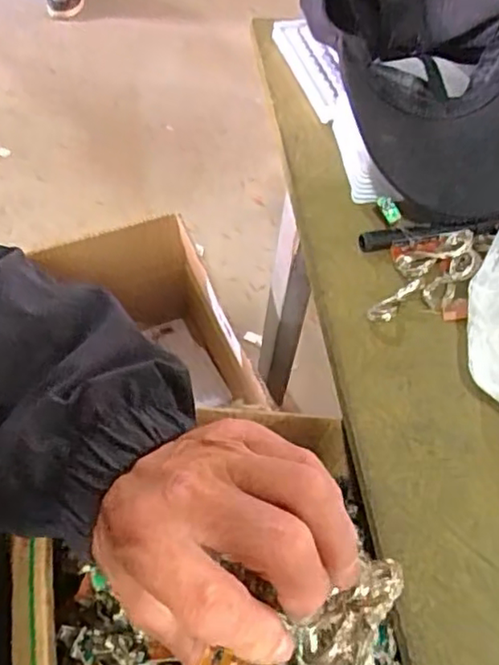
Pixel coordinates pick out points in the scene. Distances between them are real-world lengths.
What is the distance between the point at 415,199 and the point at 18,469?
347mm

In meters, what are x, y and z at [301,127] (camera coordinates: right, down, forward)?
(0.046, -0.179, 0.557)

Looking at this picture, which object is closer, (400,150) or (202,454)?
(202,454)

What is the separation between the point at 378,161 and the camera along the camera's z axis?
0.470 metres

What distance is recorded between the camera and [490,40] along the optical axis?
0.527 m

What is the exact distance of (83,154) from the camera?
158.3cm

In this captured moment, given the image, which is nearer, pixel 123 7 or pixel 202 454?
pixel 202 454

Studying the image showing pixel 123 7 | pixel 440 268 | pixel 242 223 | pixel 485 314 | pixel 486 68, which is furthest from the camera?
pixel 123 7

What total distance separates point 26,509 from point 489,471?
27.4cm

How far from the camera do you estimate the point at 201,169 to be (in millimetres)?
1579

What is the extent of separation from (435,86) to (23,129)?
4.370ft

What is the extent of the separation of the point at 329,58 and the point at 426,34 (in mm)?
92

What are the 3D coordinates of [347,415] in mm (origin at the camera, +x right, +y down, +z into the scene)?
(65, 55, 412)

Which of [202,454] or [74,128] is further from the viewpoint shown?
[74,128]

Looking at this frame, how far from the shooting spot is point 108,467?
0.869ft

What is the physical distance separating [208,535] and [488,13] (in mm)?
504

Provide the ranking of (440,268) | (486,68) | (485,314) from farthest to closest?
1. (486,68)
2. (440,268)
3. (485,314)

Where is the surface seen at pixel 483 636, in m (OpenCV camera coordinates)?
(0.129, 0.168, 0.339)

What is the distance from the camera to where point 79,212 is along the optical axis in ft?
5.410

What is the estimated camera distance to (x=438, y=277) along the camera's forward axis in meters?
0.460

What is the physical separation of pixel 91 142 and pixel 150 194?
18.9 centimetres

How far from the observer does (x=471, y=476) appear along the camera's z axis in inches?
15.35

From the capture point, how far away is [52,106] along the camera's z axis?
1572 millimetres
